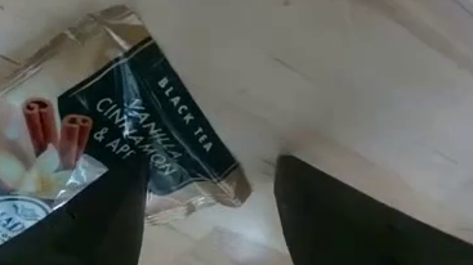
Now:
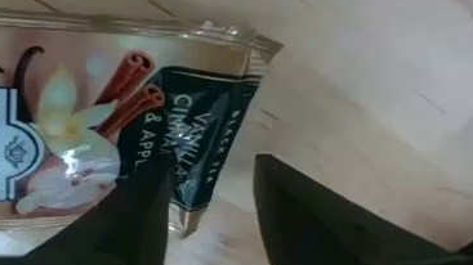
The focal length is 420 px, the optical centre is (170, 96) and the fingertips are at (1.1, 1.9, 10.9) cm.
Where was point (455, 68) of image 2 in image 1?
[464, 124]
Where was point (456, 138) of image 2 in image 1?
out of view
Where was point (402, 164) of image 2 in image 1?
[415, 208]
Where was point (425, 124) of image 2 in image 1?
[437, 173]
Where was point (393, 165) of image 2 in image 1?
[406, 209]
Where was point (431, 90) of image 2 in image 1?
[439, 144]
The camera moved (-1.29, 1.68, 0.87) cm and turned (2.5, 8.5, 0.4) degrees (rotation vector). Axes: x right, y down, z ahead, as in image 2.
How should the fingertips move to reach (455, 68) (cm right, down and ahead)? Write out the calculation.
Same point in image 1: (464, 124)
Lens distortion: small
Corrected for the turn = (464, 124) rotated by (-2.5, -8.5, -0.4) degrees = (380, 138)
Parallax in x = 380 - 455 = -75 px
Pixels from centre = 380 - 170 = 210 px
Depth = (focal length * move right - pixels from centre * move ahead) / parallax = (420 * (-1.29) - 210 * 0.87) / (-75) = (-541.8 - 182.7) / (-75) = -724.5 / (-75) = 9.7 cm
Right of the camera = (x - centre x) * depth / focal length = (455 - 170) * 9.7 / 420 = 6.6 cm
Down from the camera = (y - centre y) * depth / focal length = (68 - 96) * 9.7 / 420 = -0.6 cm
Offset = (right, down, depth) - fingertips = (6.6, -0.6, 9.7) - (1.1, 1.9, 10.9) = (5.5, -2.5, -1.2) cm
Is that point where the fingertips would close? no
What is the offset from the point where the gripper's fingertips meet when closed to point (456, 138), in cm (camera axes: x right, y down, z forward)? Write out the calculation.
Same point in image 1: out of view, so can't triangulate
Estimated depth ≈ 11.1 cm
Right of the camera = (x - centre x) * depth / focal length = (456 - 170) * 11.1 / 420 = 7.6 cm
Down from the camera = (y - centre y) * depth / focal length = (138 - 96) * 11.1 / 420 = 1.1 cm
Offset = (right, down, depth) - fingertips = (7.6, 1.1, 11.1) - (1.1, 1.9, 10.9) = (6.5, -0.8, 0.2) cm
Is that point where the fingertips would close? no
